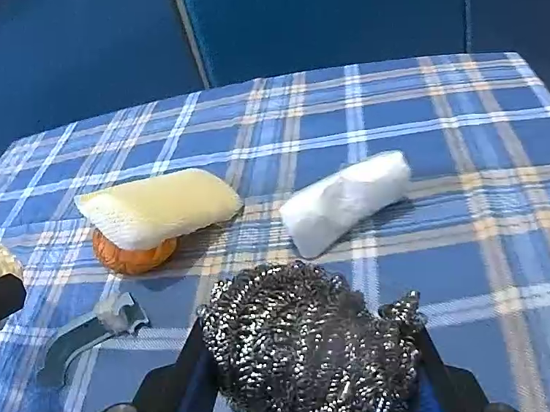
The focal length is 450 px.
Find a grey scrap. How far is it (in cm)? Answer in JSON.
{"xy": [89, 341], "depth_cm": 22.2}
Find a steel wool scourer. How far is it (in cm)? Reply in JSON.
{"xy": [311, 353], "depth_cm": 9.9}
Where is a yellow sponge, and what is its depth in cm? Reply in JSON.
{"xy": [162, 202], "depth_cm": 23.4}
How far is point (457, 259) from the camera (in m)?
0.220
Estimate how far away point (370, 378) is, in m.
0.097
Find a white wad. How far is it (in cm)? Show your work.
Pixel: (344, 191)
Edge pixels: (287, 234), (410, 168)
Span in the image = √((410 - 287)² + (234 - 168)²) = 140 px
Physical span ≈ 7.2 cm
Distance = focal length × physical span / span in the image = 450 × 7.2 / 140 = 23.1 cm
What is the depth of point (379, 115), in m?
0.328
